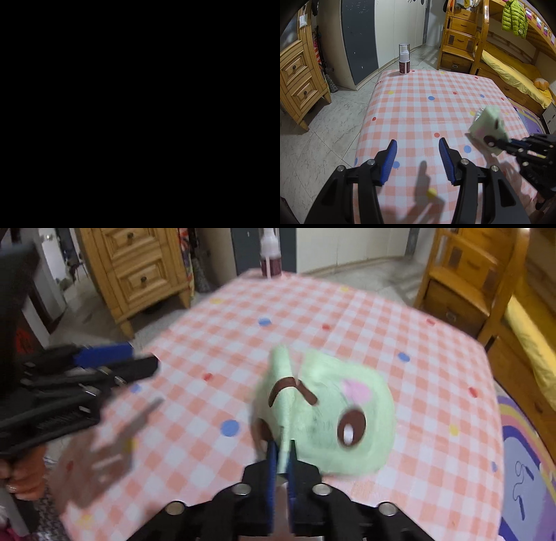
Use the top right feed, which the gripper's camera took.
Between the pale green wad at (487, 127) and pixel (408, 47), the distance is 28 cm.
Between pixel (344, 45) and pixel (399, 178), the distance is 95 cm.
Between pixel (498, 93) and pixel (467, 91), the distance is 15 cm.
